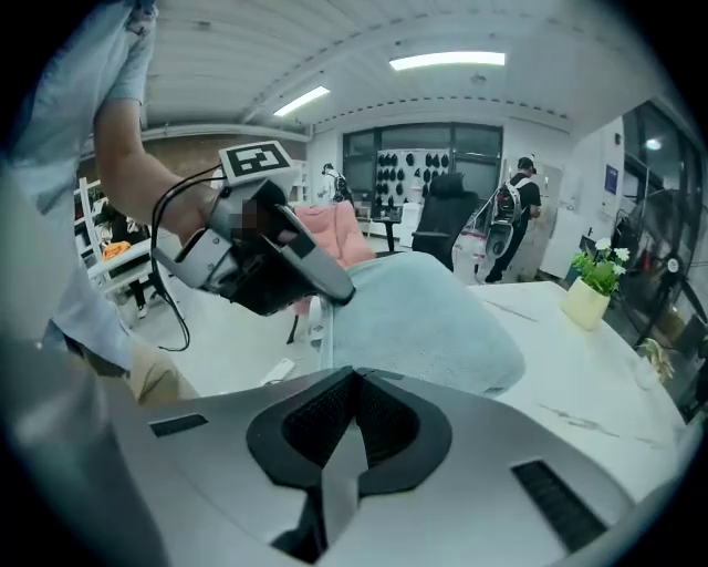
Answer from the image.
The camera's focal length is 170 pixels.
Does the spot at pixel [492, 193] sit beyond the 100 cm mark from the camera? yes
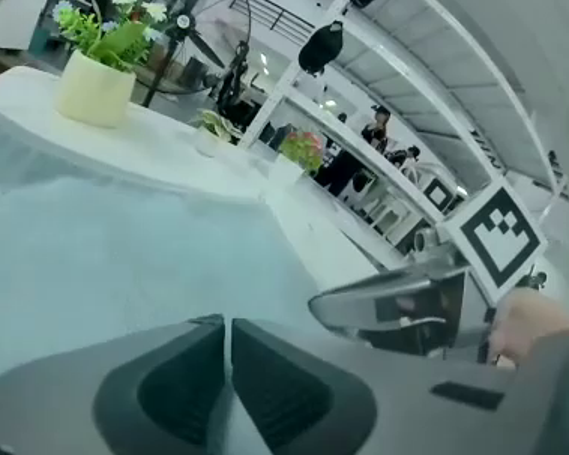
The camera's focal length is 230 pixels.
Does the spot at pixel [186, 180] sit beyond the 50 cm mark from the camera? no
